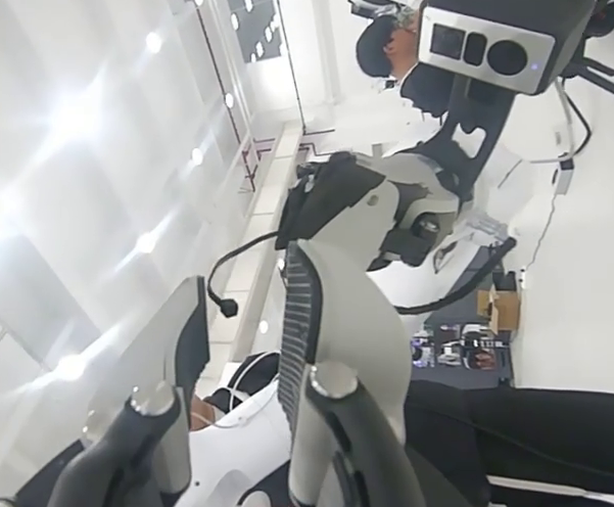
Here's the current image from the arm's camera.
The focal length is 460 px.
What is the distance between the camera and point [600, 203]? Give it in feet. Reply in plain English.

I'd say 9.3 feet.

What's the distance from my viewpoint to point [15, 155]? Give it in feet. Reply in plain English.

Point [15, 155] sits about 14.0 feet away.

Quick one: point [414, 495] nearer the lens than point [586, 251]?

yes

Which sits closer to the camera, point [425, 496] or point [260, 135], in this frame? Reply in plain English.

I'd say point [425, 496].

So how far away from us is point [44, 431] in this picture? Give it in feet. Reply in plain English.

It's roughly 14.9 feet from the lens.

